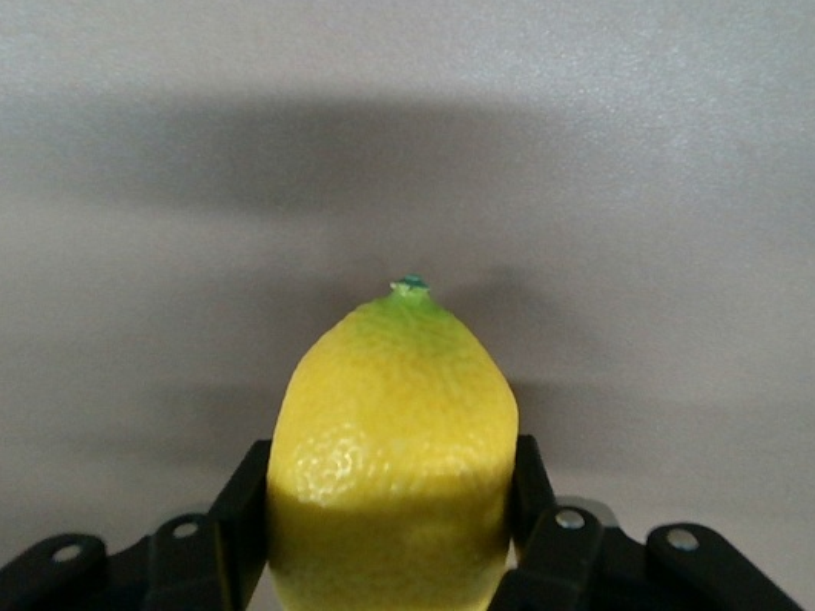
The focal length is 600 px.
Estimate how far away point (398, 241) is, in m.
0.17
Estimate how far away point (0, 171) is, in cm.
17.4
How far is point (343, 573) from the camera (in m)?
0.11
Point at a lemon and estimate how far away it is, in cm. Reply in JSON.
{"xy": [396, 430], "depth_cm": 11.5}
